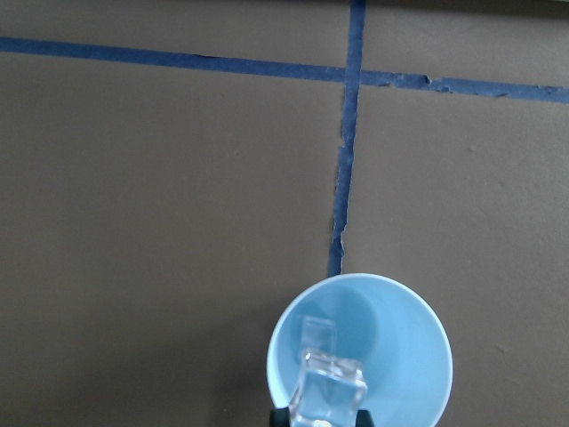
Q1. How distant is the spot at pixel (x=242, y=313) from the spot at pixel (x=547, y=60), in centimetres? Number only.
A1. 25.5

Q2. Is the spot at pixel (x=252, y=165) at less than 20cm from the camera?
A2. No.

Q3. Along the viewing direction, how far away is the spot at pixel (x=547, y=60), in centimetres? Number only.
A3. 26.7

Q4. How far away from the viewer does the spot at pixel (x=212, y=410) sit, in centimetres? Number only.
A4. 24.9

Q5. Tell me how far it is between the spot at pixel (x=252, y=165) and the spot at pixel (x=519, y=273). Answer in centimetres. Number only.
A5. 18.0

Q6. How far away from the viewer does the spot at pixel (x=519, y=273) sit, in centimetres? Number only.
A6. 25.5

